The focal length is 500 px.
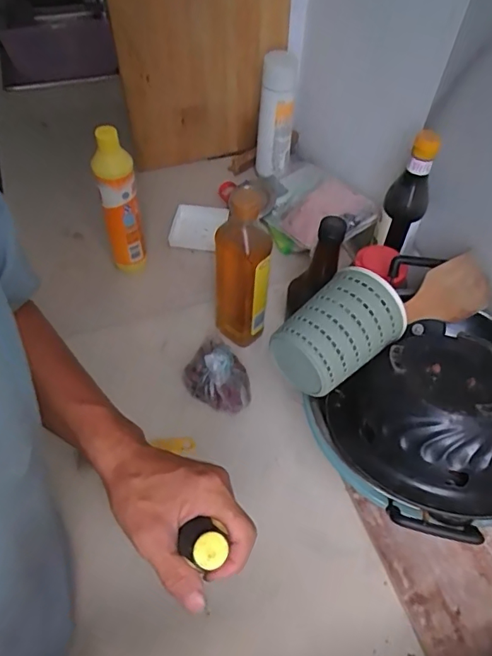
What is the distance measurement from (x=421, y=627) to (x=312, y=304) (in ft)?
1.13

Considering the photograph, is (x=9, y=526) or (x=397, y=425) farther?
(x=397, y=425)

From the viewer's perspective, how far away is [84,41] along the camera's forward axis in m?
1.16

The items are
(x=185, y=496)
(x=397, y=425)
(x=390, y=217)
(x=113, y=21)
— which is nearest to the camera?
(x=185, y=496)

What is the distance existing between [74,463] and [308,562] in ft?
0.97

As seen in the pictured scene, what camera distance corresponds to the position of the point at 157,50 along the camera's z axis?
795mm

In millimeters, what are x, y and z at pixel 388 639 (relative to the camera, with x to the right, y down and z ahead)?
(144, 317, 507)

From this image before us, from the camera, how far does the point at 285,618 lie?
52.7 cm

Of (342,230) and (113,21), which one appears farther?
(113,21)

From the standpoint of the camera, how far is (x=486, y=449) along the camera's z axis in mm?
439

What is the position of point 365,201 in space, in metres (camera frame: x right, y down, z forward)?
(0.179, -0.189, 0.746)

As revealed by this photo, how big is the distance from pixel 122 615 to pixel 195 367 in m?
0.28

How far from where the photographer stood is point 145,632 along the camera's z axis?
0.51m

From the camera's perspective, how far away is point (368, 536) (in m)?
0.56

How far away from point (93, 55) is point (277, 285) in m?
0.80

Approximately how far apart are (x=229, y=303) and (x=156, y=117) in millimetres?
397

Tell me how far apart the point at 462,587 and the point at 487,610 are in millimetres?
31

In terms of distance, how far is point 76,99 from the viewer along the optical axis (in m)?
1.06

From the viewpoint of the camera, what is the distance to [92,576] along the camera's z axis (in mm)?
531

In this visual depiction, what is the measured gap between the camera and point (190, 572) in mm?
352

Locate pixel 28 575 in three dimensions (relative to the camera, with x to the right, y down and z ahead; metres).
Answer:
(-0.156, 0.177, 0.357)

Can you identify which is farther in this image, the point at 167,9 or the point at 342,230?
the point at 167,9

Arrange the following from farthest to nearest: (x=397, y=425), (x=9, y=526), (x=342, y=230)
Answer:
(x=342, y=230) → (x=397, y=425) → (x=9, y=526)
